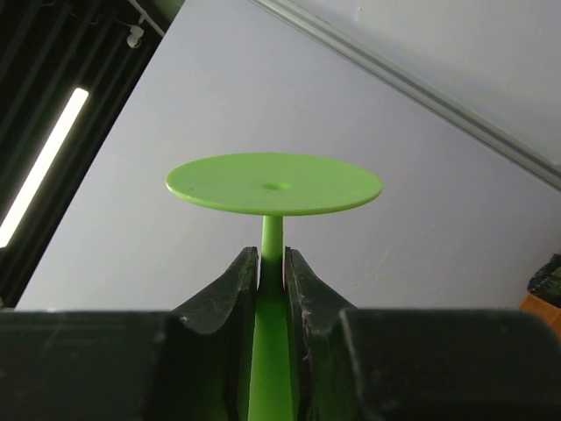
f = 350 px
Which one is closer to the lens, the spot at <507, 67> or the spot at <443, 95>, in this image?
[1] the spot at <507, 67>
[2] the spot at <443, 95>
[1] the spot at <507, 67>
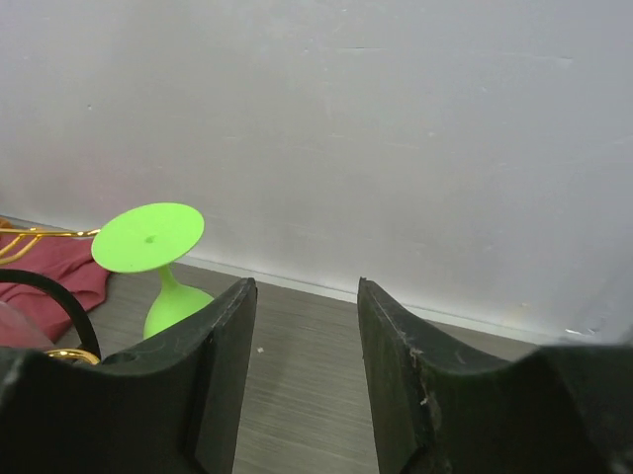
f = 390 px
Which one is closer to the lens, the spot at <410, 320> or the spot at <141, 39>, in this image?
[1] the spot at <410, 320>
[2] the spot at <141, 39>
[1] the spot at <410, 320>
